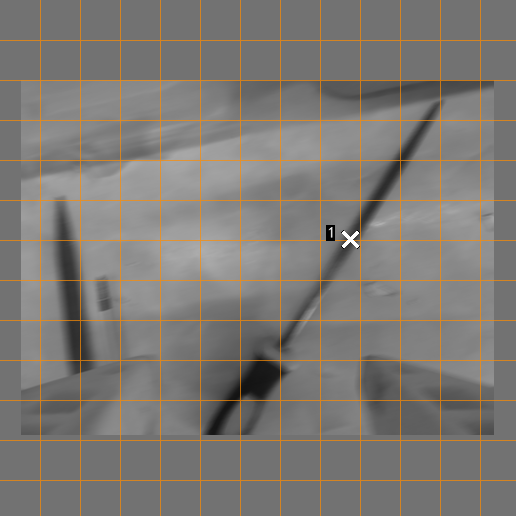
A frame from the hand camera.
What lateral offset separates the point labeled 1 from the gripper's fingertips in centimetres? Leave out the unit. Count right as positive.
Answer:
3.7
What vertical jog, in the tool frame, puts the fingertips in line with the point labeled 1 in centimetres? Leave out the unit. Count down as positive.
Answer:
-2.9
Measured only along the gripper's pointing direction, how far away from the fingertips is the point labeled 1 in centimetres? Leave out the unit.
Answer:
4.1
